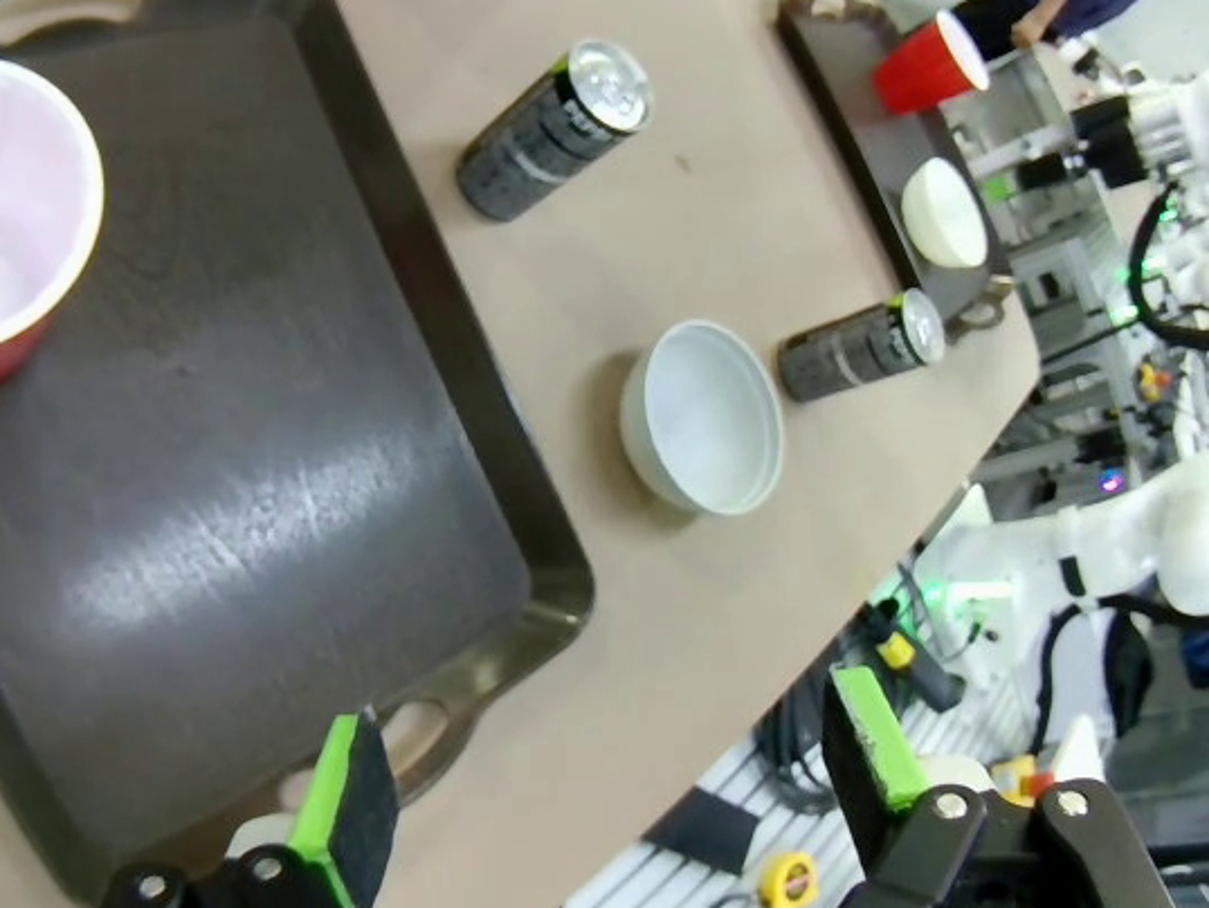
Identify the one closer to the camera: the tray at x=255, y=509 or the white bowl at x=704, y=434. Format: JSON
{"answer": "tray"}
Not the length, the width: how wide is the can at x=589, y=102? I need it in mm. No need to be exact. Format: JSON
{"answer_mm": 47}
